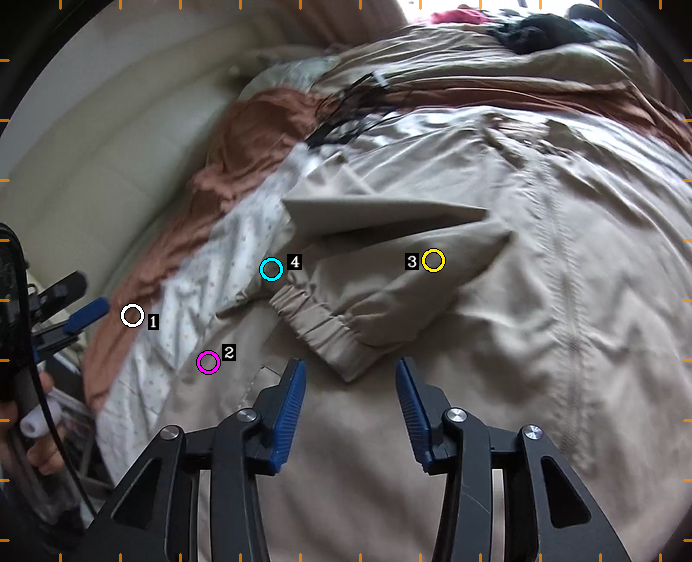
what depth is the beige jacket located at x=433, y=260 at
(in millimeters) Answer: About 187 millimeters
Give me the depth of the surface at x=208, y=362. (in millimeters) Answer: About 248 millimeters
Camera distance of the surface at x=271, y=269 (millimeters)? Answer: About 293 millimeters
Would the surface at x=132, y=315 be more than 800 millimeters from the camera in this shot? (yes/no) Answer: No
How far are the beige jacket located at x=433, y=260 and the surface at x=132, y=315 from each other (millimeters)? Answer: About 576 millimeters
